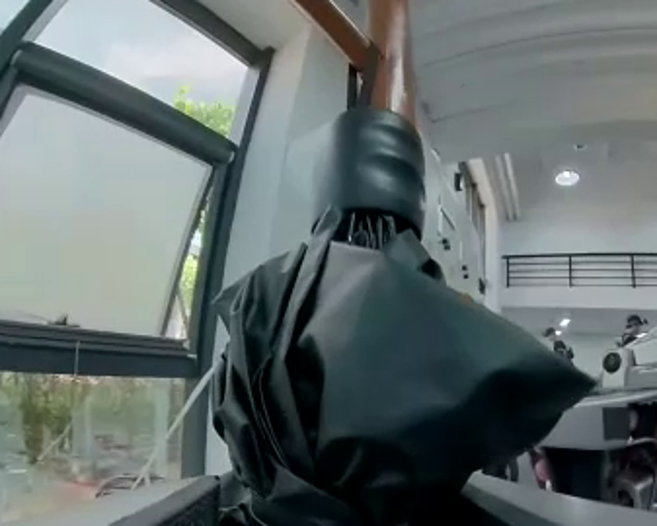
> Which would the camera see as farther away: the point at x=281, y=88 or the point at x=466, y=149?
the point at x=466, y=149
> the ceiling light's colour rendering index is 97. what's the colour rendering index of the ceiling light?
the ceiling light's colour rendering index is 97.
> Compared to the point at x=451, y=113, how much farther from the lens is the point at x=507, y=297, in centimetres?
roughly 468 cm
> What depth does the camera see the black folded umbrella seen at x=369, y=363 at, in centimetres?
roughly 7 cm
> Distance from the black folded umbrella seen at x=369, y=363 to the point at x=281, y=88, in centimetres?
roughly 140 cm
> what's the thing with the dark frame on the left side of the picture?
it's a window that's tilted open.
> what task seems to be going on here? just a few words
handling a folded umbrella
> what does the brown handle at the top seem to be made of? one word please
wood
